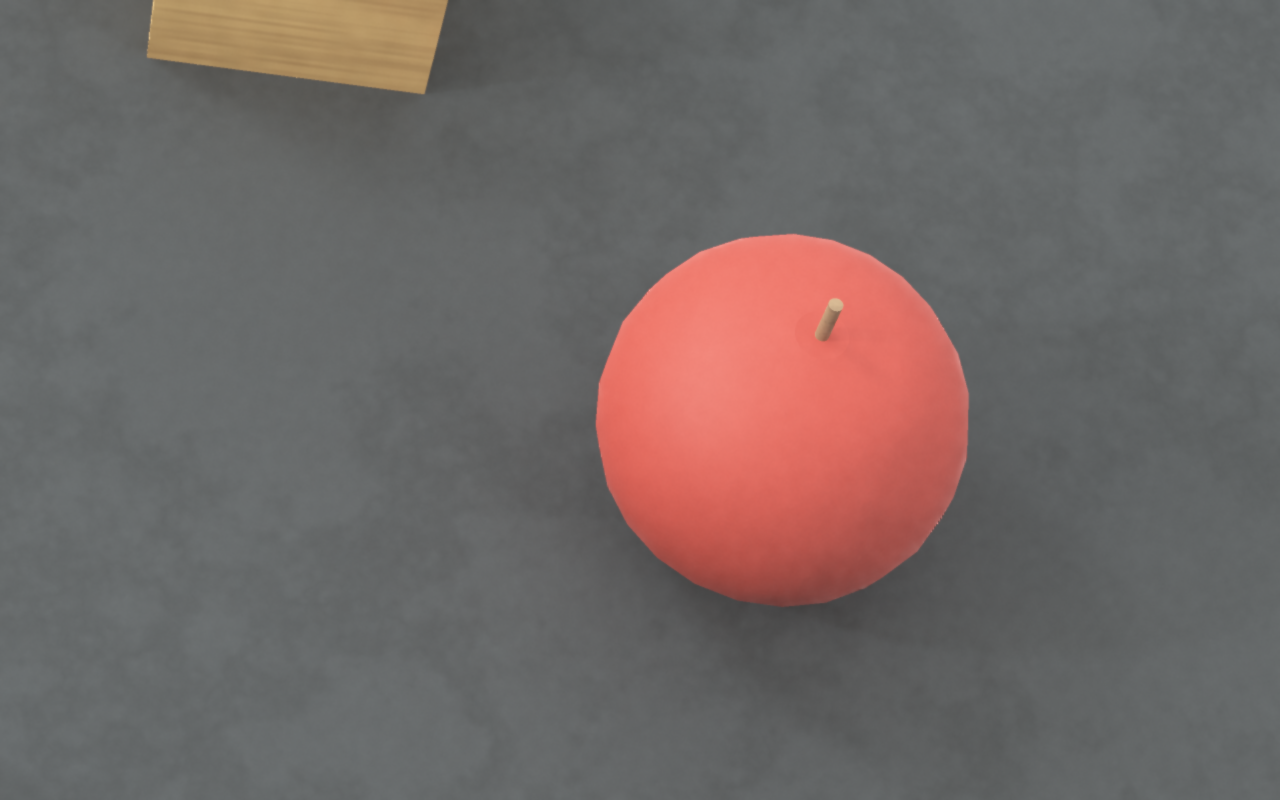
The 3D distance between pixel (69, 24) and pixel (662, 333) comes to 5.6 inches.
From where the picture was taken, pixel (970, 529) is about 27.1 inches away.
distance from pixel (650, 323) to pixel (970, 529) is roughly 3.3 inches
